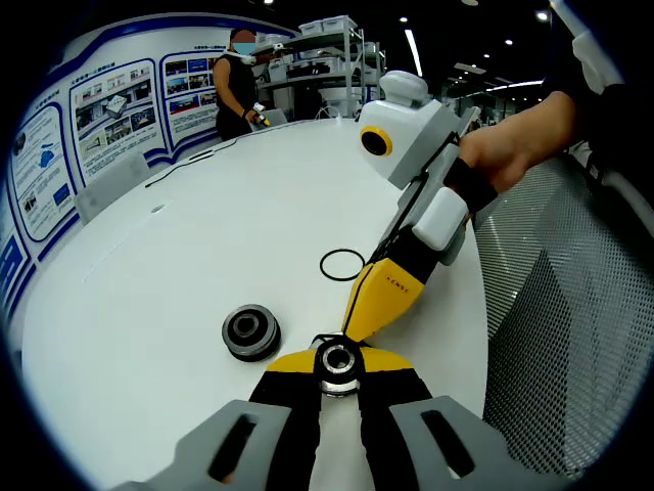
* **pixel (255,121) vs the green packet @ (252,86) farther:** Green packet not visible
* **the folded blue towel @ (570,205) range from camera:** No folded blue towel visible
* **the metal wheel @ (337,360) camera distance:** 12 cm
